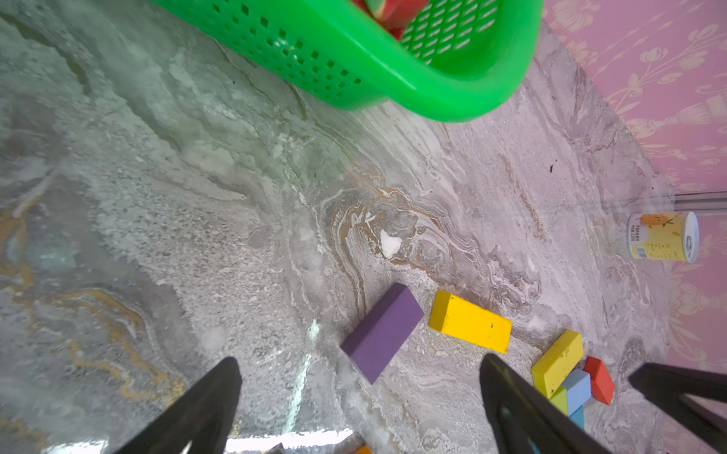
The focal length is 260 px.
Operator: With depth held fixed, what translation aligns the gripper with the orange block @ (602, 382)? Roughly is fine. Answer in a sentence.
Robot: Lining the jaws up with the orange block @ (602, 382) requires a translation of 320 millimetres to the right and 239 millimetres down.
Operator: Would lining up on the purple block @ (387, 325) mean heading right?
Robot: yes
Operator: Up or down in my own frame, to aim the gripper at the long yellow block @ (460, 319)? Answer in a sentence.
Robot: To aim directly at the long yellow block @ (460, 319), the end effector must shift, in its own frame, down.
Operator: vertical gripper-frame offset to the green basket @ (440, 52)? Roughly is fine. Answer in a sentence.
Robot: The vertical component of the green basket's offset from the gripper axis, in the wrist image, is 104 millimetres up.
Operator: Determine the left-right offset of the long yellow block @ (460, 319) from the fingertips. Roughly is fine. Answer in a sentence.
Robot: The left-right offset of the long yellow block @ (460, 319) with respect to the end effector is 83 millimetres to the right.
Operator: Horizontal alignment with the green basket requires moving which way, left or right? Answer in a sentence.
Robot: In the photo, the green basket is found to the right of the gripper.
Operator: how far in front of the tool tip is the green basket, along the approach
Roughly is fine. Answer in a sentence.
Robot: Along the gripper's pointing direction, the green basket lies ahead of the fingertips by 113 millimetres.
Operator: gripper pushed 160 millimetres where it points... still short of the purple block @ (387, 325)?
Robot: no
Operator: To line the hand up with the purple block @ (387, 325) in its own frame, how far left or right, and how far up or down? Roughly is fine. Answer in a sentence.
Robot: The alignment correction needed for the purple block @ (387, 325) in the tool frame is 19 millimetres to the right and 50 millimetres down.
